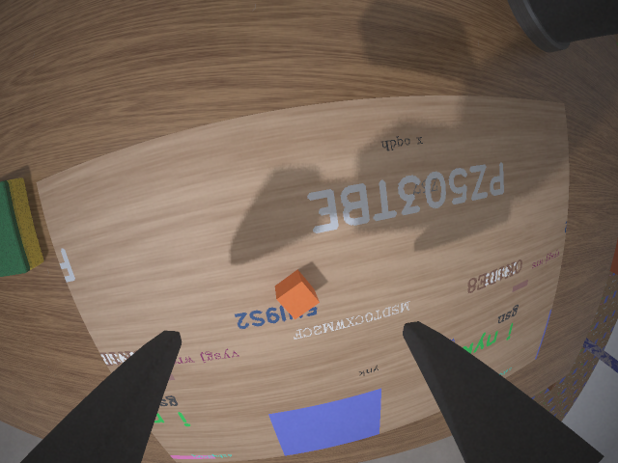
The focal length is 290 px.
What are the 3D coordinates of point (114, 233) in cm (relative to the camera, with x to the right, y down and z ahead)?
(-12.5, 0.2, 15.5)

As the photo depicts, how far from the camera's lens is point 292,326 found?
0.192m

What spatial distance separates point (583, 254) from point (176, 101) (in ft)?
1.486

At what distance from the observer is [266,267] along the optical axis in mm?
178

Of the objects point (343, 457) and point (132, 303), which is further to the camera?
point (343, 457)

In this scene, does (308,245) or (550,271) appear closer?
(308,245)

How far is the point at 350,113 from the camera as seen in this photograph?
16.2 cm

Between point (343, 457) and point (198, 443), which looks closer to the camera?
point (198, 443)

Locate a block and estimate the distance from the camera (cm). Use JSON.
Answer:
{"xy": [295, 294], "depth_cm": 16.6}

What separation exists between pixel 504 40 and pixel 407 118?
13.4 centimetres

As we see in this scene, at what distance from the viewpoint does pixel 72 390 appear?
180 millimetres

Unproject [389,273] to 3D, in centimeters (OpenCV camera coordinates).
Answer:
(5.7, 2.9, 19.4)

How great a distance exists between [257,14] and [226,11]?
19 millimetres

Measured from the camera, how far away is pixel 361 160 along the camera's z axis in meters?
0.171

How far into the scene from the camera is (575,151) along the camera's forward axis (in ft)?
0.675

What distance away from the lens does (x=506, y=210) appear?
0.661 ft

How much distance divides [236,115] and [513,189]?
22.1cm

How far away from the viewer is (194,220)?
16.3 cm
